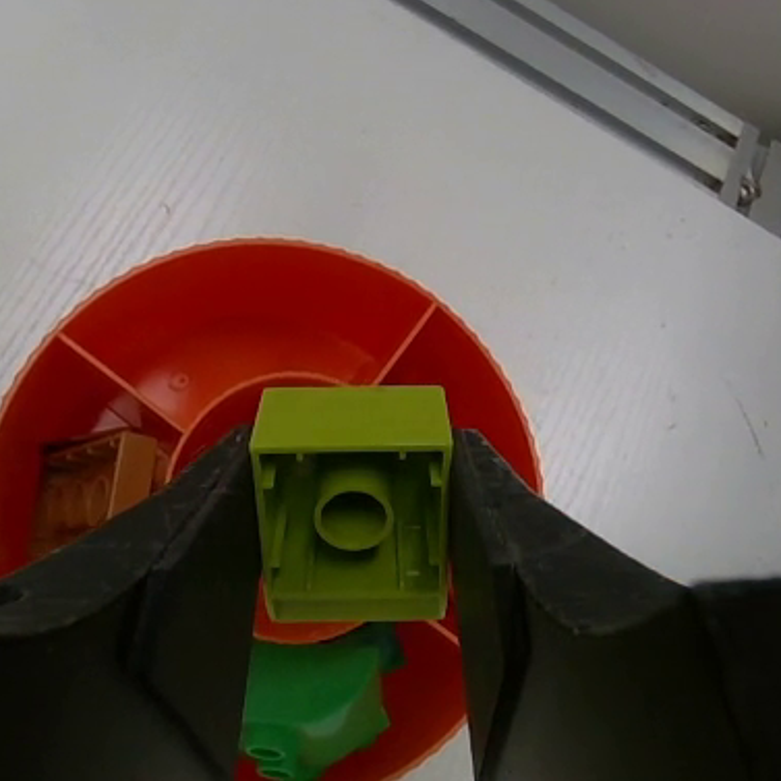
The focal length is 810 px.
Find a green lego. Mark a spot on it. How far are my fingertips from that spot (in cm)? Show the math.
Where the fingertips would meet: pixel (353, 445), depth ≈ 14.9 cm
Green lego: pixel (349, 460), depth ≈ 13.5 cm
Ahead = object depth - fingertip depth = 13.5 - 14.9 = -1.4 cm
Right of the fingertips ≈ 0.0 cm
Down from the fingertips ≈ 0.1 cm
Total distance = √(ahead² + right² + down²) = √((-1.4)² + 0.0² + 0.1²) = 1.4 cm
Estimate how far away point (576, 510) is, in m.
0.34
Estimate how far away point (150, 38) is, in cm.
33.0
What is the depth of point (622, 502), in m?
0.34
